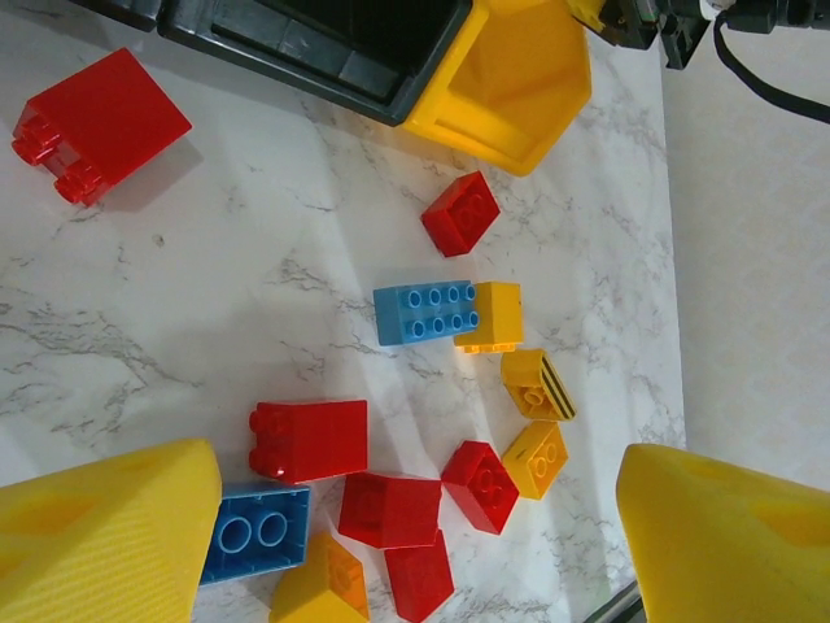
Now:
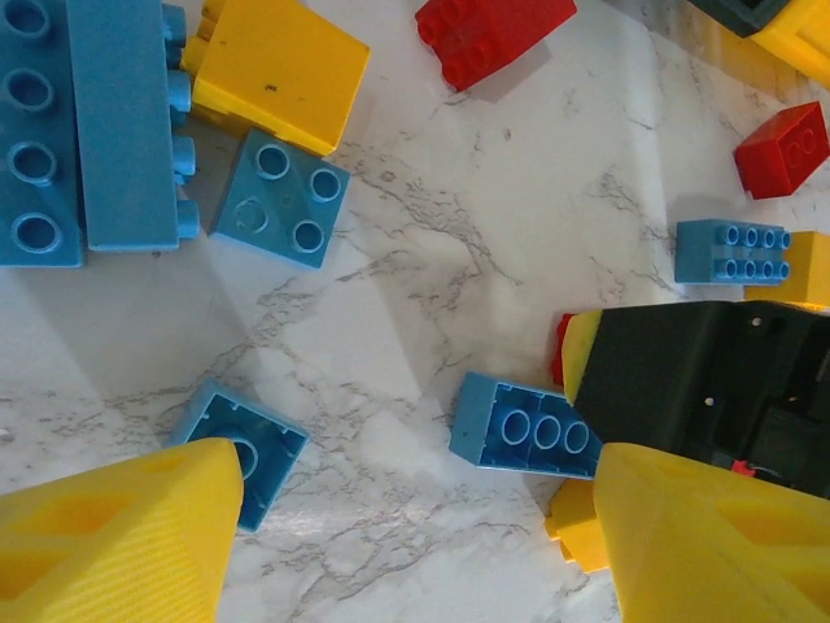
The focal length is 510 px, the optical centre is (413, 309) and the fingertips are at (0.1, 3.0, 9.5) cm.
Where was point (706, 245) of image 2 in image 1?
[395, 311]
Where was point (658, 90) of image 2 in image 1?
[332, 174]
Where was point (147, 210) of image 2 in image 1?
out of view
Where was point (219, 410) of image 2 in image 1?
out of view
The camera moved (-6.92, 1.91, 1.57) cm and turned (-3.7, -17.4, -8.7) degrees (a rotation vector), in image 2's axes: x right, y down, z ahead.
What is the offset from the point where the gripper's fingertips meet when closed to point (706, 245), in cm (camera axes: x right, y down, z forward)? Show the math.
Same point in image 1: (395, 311)
Lens distortion: small
Corrected for the turn = (395, 311) rotated by (3.7, 17.4, 8.7) degrees = (555, 287)
Shift in x = 555 - 706 = -151 px
Pixels from centre = 555 - 413 = 142 px
Depth = (focal length * move right - pixels from centre * move ahead) / shift = (510 * (-6.92) - 142 * 1.57) / (-151) = (-3529.2 - 222.94) / (-151) = -3752.14 / (-151) = 24.8 cm
Right of the camera ~ 14.4 cm
Down from the camera ~ -3.1 cm
From the fingertips = (right, down, depth) - fingertips = (14.4, -3.1, 24.8) - (0.1, 3.0, 9.5) = (14.3, -6.1, 15.3) cm
Between the fingers? no
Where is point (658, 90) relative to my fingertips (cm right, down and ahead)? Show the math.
Same point in image 1: (332, 174)
Lens distortion: small
Corrected for the turn = (332, 174) rotated by (3.7, 17.4, 8.7) degrees = (512, 138)
Shift in x = 512 - 658 = -146 px
Pixels from centre = 512 - 413 = 99 px
Depth = (focal length * move right - pixels from centre * move ahead) / shift = (510 * (-6.92) - 99 * 1.57) / (-146) = (-3529.2 - 155.43) / (-146) = -3684.63 / (-146) = 25.2 cm
Right of the camera ~ 12.3 cm
Down from the camera ~ -11.0 cm
From the fingertips = (right, down, depth) - fingertips = (12.3, -11.0, 25.2) - (0.1, 3.0, 9.5) = (12.2, -14.0, 15.7) cm
Between the fingers? no
